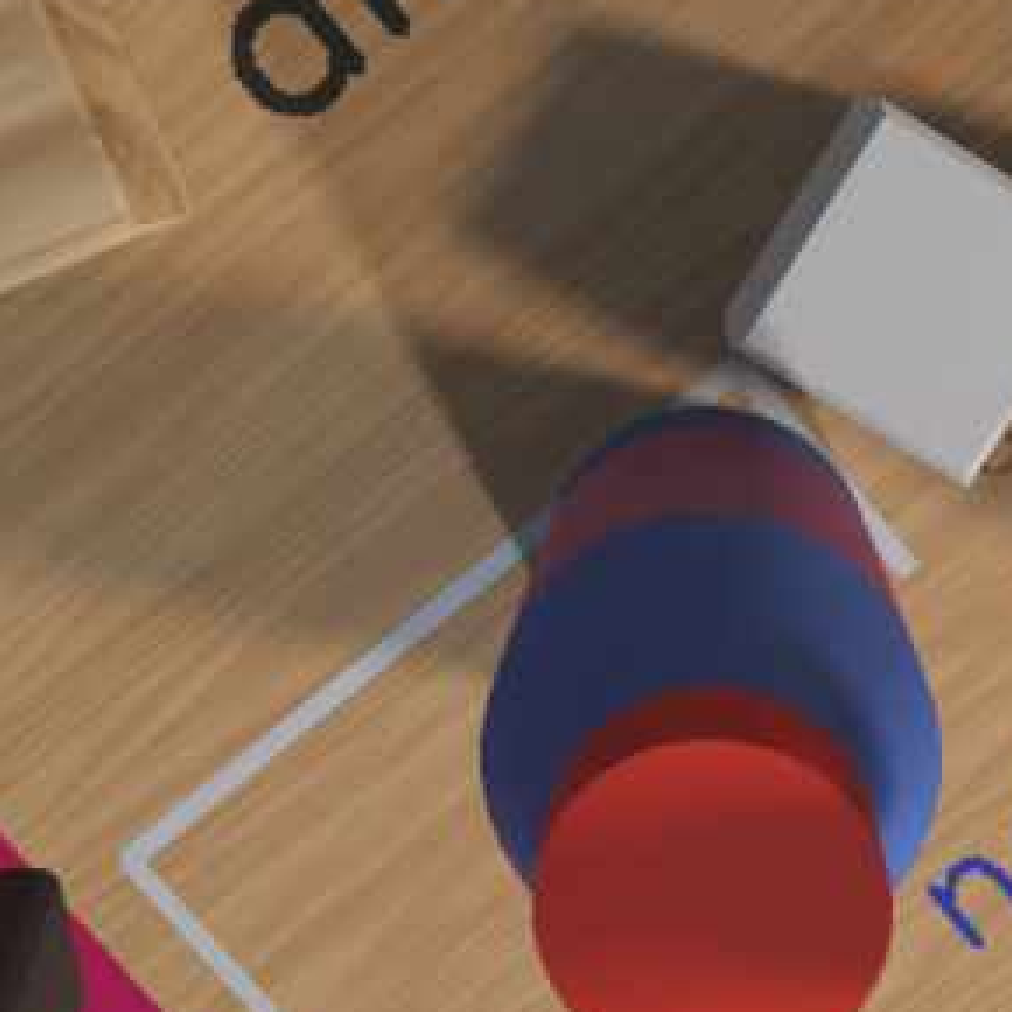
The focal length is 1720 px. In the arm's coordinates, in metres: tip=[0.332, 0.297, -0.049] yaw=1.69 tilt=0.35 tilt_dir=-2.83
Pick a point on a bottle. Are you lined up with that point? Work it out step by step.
Bottle: at (709, 744)
Where the gripper would land: (599, 891)
Gap right in the picture ≈ 0.010 m
Gap up in the picture ≈ 0.013 m
Picture right, in the arm's axes = (cos(yaw), sin(yaw)) = (cos(1.69), sin(1.69)) = (-0.119, 0.993)
Picture up, in the arm's axes = (-sin(yaw), cos(yaw)) = (-0.993, -0.119)
Move = gap right · picture right + gap up · picture up = 0.010 · (-0.119, 0.993) + 0.013 · (-0.993, -0.119) = (-0.014, 0.008) m
New position = tip + move = (0.332, 0.297) + (-0.014, 0.008) = (0.318, 0.305) m
Distance to move = √((-0.014)² + 0.008²) = 0.016 m
Lined up (within 0.02 m)? 0.016 < 0.02, so yes
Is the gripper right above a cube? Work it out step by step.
Cube: at (919, 288)
Where the gripper would land: (599, 891)
Gap right in the picture ≈ 0.035 m
Gap up in the picture ≈ 0.041 m
Picture right, in the arm's axes = (cos(yaw), sin(yaw)) = (cos(1.69), sin(1.69)) = (-0.119, 0.993)
Picture up, in the arm's axes = (-sin(yaw), cos(yaw)) = (-0.993, -0.119)
Move = gap right · picture right + gap up · picture up = 0.035 · (-0.119, 0.993) + 0.041 · (-0.993, -0.119) = (-0.045, 0.030) m
New position = tip + move = (0.332, 0.297) + (-0.045, 0.030) = (0.287, 0.327) m
Distance to move = √((-0.045)² + 0.030²) = 0.054 m
Lined up (within 0.02 m)? 0.054 ≥ 0.02, so no
